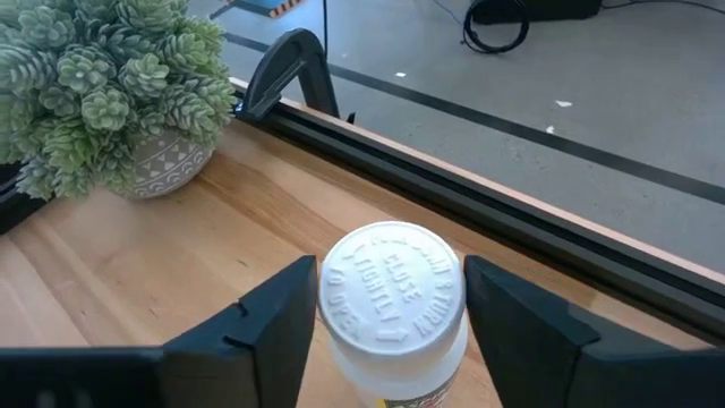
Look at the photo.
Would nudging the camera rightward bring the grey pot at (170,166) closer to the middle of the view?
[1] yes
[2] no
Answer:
2
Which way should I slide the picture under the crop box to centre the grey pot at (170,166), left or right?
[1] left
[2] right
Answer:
2
